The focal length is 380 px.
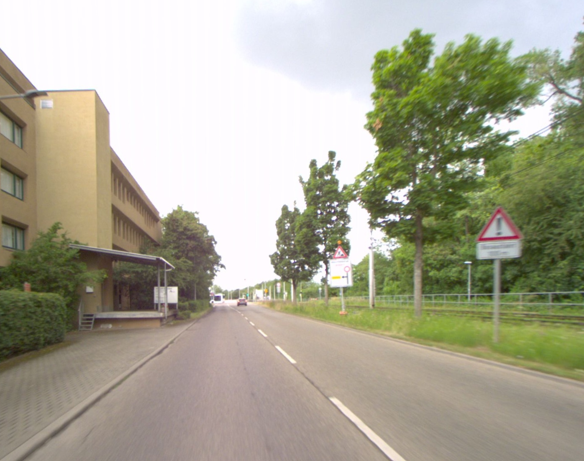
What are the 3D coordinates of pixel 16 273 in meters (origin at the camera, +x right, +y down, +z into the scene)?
(-13.57, 1.92, 16.63)

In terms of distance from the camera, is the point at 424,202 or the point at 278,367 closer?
the point at 278,367

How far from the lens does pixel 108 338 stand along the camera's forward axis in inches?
579

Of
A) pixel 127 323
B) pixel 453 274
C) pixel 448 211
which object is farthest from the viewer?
pixel 453 274

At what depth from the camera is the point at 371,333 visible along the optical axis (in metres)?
14.5

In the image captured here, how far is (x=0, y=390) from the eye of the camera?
235 inches

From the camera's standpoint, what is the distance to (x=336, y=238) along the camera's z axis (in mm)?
26195

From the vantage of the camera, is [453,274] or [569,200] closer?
[569,200]

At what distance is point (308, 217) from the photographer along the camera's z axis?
86.6 feet

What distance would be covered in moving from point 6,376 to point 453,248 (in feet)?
132

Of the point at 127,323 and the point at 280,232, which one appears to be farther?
the point at 280,232

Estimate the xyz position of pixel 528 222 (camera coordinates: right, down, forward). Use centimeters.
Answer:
(1455, -18, 2781)

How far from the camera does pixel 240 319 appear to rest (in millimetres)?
27768

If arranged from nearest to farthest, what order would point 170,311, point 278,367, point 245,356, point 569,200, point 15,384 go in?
point 15,384 < point 278,367 < point 245,356 < point 170,311 < point 569,200

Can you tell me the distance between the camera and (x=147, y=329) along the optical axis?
19112 millimetres

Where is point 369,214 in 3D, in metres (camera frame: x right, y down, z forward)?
(2.73, -0.49, 15.67)

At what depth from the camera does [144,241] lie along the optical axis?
40.0 metres

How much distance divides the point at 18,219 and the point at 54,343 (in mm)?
9743

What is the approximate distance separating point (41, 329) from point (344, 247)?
63.2 ft

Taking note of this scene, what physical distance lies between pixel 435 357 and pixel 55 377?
8.90m

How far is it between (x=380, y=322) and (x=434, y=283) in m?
31.0

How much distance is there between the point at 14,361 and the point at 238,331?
10.4m

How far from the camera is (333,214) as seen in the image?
2755 cm
